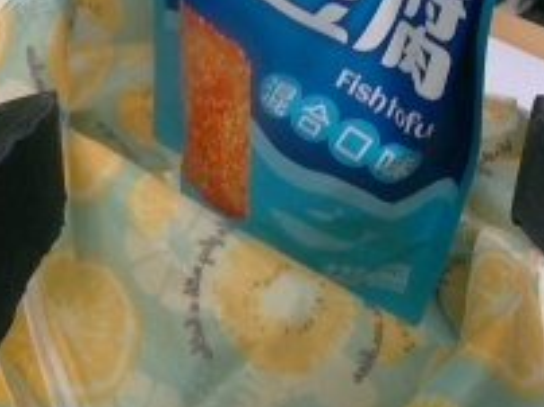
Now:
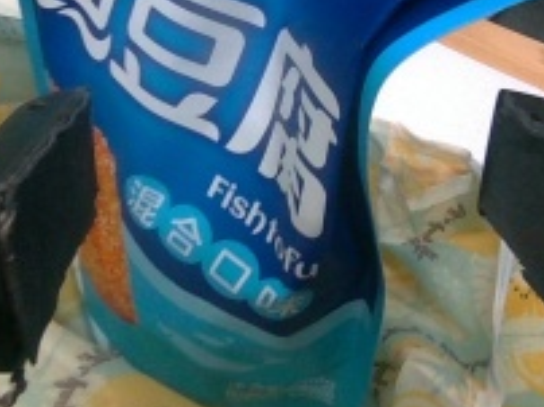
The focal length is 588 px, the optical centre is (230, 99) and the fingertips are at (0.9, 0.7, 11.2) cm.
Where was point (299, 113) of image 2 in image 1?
[428, 5]
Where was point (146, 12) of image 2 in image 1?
out of view
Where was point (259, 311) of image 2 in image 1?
[376, 174]
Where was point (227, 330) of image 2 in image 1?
[340, 201]
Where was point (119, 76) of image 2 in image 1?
out of view
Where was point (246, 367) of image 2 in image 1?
[345, 245]
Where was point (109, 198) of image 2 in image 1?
[238, 101]
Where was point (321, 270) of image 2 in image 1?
[434, 132]
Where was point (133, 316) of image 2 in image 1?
[244, 209]
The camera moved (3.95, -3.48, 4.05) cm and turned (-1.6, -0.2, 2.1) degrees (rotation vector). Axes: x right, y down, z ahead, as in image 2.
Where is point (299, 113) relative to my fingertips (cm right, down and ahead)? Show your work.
Same point in image 1: (428, 5)
Lens distortion: small
Corrected for the turn = (428, 5) rotated by (1.6, 0.2, -2.1) degrees = (427, -19)
Shift in y = -19 − 113 = -132 px
Pixels from centre = -19 − 99 = -118 px
Depth = (focal length × move down − pixels from centre × move ahead) ÷ shift = (588 × (-3.48) − (-118) × 4.05) ÷ (-132) = (-2046.24 − (-477.9)) ÷ (-132) = -1568.34 ÷ (-132) = 11.9 cm
Right of the camera = (x − centre x) × depth ÷ focal length = (299 − 230) × 11.9 ÷ 588 = 1.4 cm
Down from the camera = (y − centre y) × depth ÷ focal length = (113 − 99) × 11.9 ÷ 588 = 0.3 cm
Offset = (right, down, depth) − fingertips = (1.4, 0.3, 11.9) − (0.9, 0.7, 11.2) = (0.5, -0.4, 0.7) cm
Is that point where the fingertips would close? maybe
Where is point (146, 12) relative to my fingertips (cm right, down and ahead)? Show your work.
Same point in image 1: out of view, so can't triangulate
Depth ≈ 14.4 cm
Right of the camera = (x − centre x) × depth ÷ focal length = (146 − 230) × 14.4 ÷ 588 = -2.1 cm
Down from the camera = (y − centre y) × depth ÷ focal length = (12 − 99) × 14.4 ÷ 588 = -2.1 cm
Offset = (right, down, depth) − fingertips = (-2.1, -2.1, 14.4) − (0.9, 0.7, 11.2) = (-3.0, -2.8, 3.2) cm
Is that point where the fingertips would close? no
